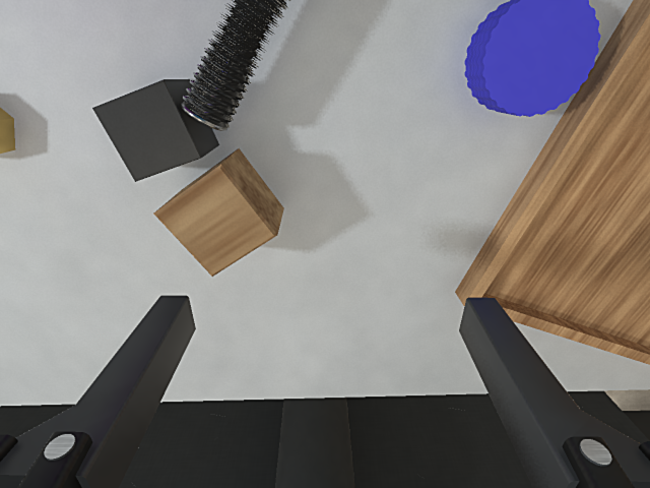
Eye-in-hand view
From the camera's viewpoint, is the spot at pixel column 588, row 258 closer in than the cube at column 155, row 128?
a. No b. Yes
a

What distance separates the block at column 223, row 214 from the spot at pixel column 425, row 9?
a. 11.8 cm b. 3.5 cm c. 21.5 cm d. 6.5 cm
a

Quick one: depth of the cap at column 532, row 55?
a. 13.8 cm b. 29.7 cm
a

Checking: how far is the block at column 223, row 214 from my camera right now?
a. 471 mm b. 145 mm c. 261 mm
b

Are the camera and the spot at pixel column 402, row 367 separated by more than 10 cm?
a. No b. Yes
b

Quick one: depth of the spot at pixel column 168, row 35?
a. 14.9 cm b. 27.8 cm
a

